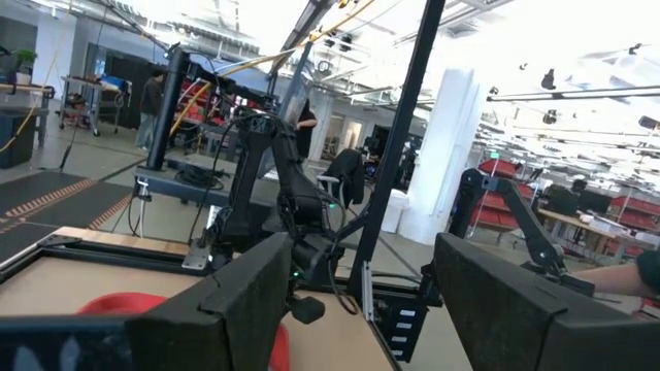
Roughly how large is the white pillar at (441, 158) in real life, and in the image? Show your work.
Physical span ≈ 224.5 cm
Edges: (416, 240), (470, 69)
Span in the image = √((470 − 416)² + (240 − 69)²) = 179 px
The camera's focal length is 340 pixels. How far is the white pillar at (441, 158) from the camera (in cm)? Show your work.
Depth = focal length × physical span / span in the image = 340 × 224.5 / 179 = 426.4 cm
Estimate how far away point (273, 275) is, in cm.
8.6
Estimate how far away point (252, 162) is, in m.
0.740
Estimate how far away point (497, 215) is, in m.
5.146
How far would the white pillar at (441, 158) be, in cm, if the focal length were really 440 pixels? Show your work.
Depth = focal length × physical span / span in the image = 440 × 224.5 / 179 = 551.8 cm
